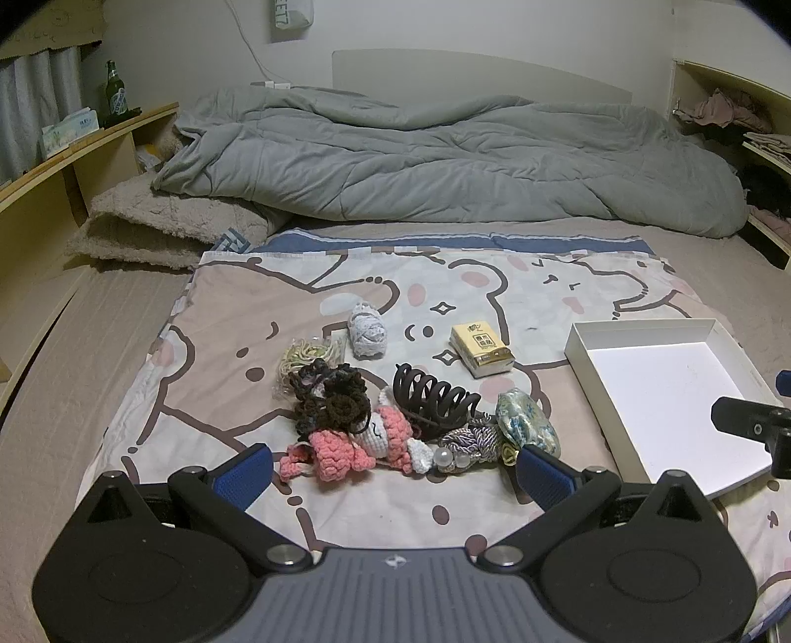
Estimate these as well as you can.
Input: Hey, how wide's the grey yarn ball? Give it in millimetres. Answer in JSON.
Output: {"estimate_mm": 48}
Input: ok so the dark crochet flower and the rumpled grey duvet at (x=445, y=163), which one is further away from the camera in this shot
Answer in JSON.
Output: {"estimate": "rumpled grey duvet"}
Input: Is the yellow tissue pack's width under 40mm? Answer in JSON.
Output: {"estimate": false}
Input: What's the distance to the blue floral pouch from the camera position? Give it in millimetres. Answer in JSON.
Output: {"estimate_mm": 314}
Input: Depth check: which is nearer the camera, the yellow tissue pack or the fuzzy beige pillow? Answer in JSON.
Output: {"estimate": "yellow tissue pack"}
